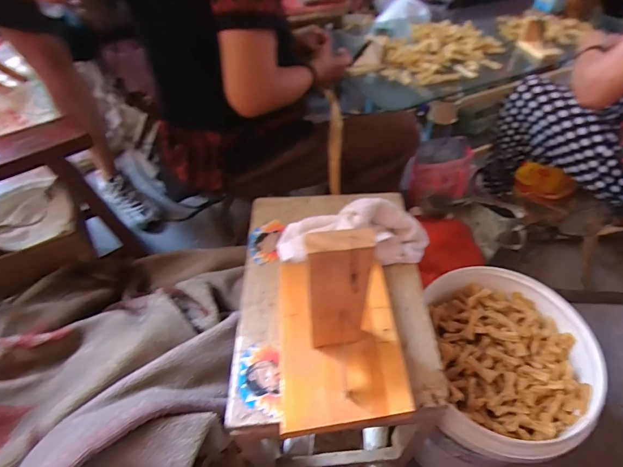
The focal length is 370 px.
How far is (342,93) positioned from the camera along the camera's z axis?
1536 mm

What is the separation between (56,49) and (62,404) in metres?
0.777

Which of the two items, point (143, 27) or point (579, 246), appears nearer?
point (143, 27)

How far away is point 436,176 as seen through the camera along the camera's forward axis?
979 mm

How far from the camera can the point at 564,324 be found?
0.595 m

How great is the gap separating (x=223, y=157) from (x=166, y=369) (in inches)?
15.76

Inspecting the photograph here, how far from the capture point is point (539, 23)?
1040 mm

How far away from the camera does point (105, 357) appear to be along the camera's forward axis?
685 mm

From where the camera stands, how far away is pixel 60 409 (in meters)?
0.633

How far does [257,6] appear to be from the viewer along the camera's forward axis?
1.896ft

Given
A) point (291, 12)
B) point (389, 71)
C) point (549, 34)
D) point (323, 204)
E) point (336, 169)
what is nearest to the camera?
point (323, 204)

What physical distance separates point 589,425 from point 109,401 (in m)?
0.723

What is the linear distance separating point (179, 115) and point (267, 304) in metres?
0.408

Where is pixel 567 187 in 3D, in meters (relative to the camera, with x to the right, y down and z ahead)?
(0.860, -0.156, 1.154)

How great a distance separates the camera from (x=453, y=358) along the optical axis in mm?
593

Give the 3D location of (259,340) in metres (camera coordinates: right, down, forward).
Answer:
(-0.063, 0.136, 0.480)

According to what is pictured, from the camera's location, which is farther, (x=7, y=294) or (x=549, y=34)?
(x=549, y=34)

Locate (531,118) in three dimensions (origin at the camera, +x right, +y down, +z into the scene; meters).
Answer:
(0.572, -0.300, 0.906)

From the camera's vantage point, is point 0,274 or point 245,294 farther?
point 0,274

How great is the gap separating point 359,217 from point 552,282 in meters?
0.775

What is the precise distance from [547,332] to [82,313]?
3.122ft

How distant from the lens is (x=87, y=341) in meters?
0.771

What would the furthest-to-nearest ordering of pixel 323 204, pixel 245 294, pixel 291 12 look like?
1. pixel 291 12
2. pixel 323 204
3. pixel 245 294
